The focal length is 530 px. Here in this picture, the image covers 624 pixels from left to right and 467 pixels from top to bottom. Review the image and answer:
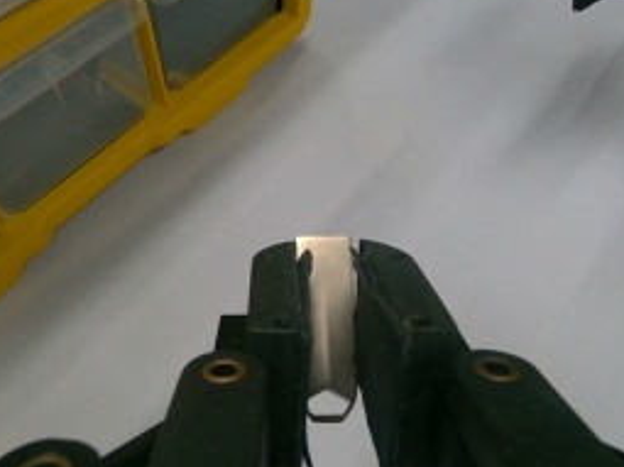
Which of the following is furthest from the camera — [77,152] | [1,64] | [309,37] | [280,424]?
[309,37]

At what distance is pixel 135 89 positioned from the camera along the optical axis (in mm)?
300

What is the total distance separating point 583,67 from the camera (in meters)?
0.400

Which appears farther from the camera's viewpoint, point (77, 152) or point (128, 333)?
point (77, 152)

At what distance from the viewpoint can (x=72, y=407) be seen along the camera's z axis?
244mm

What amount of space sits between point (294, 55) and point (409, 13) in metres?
0.103

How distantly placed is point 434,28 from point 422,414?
397mm

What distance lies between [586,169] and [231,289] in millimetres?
234

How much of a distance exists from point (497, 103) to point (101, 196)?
26.9cm

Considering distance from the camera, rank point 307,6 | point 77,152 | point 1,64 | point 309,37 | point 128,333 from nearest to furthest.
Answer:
point 1,64 → point 128,333 → point 77,152 → point 307,6 → point 309,37

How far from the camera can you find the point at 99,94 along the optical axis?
0.913 ft

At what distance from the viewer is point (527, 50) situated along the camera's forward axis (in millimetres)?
409

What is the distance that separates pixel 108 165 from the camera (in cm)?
29.9

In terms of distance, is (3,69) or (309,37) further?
(309,37)

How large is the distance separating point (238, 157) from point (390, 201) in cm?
9.8

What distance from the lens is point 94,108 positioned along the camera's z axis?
0.281 meters

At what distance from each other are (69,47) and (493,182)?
0.248 metres

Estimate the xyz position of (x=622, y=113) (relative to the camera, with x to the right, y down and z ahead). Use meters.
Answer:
(0.208, -0.080, 0.376)

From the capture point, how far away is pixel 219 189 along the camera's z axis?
32.2cm

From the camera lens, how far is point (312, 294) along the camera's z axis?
9.3 cm

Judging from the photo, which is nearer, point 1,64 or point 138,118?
point 1,64

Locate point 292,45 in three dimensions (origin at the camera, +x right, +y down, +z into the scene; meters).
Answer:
(-0.015, -0.140, 0.400)

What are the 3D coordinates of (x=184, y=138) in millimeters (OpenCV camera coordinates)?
(-83, -62, 343)
